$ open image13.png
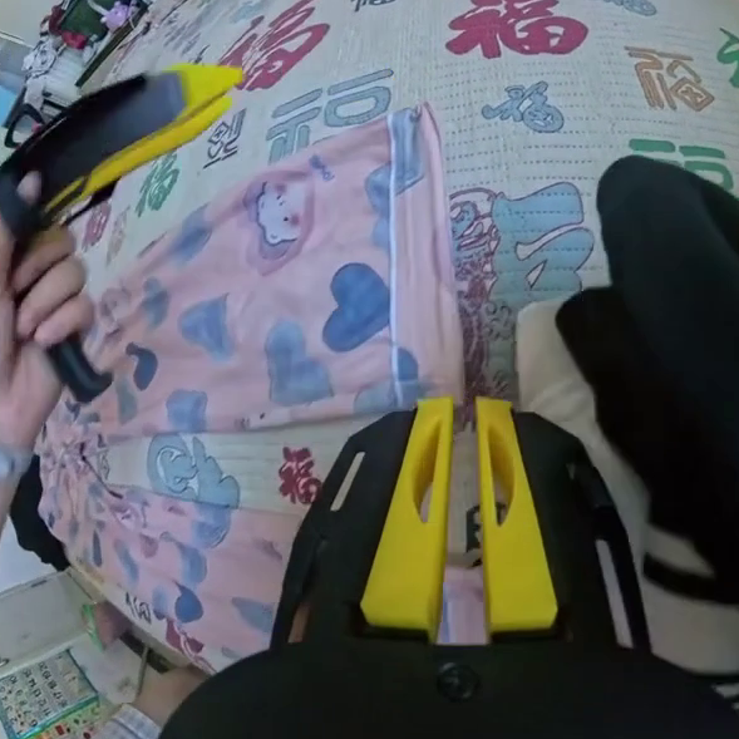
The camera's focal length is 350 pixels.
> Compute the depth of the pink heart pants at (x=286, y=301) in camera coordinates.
26.3 centimeters or so.
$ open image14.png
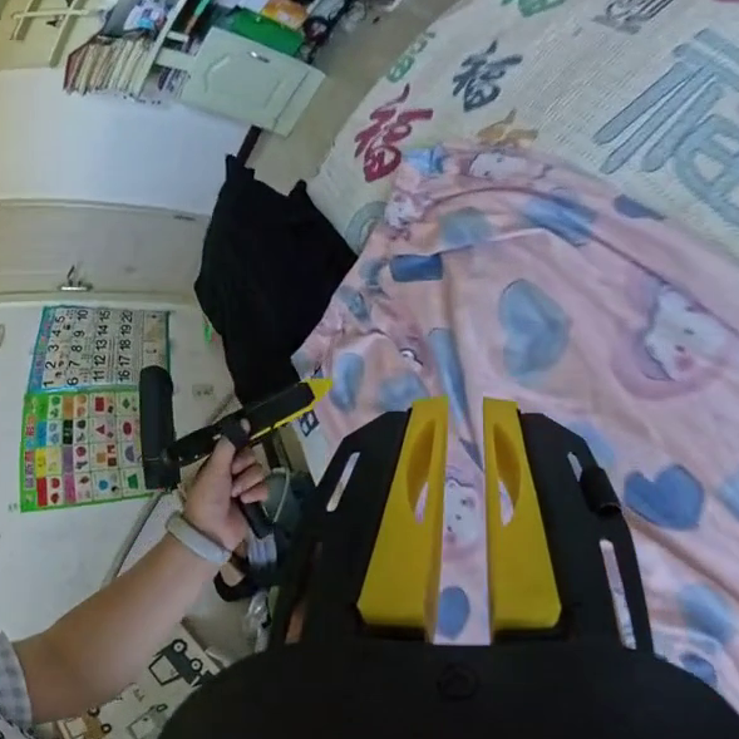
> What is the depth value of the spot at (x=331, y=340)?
37.4 centimeters from the camera.
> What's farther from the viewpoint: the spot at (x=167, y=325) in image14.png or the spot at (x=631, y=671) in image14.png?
The farther one is the spot at (x=167, y=325) in image14.png.
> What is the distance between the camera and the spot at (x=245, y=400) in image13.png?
I'd say 28.1 centimeters.
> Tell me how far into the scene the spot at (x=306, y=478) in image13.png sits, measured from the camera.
25.5 centimeters.
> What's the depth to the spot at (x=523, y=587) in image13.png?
Roughly 5.4 centimeters from the viewpoint.
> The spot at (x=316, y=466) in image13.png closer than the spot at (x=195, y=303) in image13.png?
Yes
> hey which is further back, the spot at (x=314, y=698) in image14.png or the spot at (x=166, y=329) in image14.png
The spot at (x=166, y=329) in image14.png is farther.
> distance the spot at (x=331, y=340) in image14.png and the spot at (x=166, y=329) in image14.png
Around 157.8 centimeters, point to point.
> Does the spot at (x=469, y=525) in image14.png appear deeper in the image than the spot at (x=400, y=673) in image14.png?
Yes
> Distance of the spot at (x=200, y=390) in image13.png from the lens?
Close to 30.6 centimeters.
